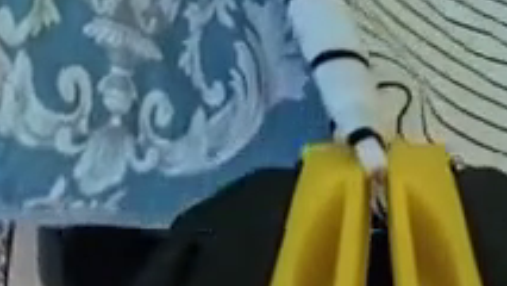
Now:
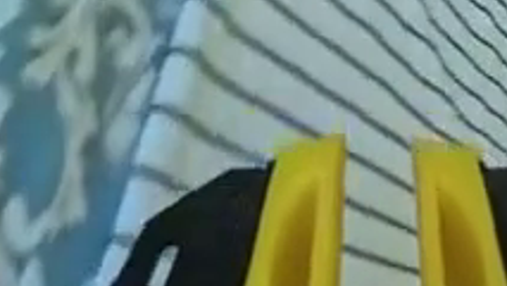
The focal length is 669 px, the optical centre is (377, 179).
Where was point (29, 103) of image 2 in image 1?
out of view
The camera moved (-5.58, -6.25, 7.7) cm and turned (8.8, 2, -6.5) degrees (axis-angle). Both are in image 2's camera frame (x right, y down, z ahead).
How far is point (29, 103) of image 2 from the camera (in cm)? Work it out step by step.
In image 1: out of view, so can't triangulate
Depth ~ 21.1 cm
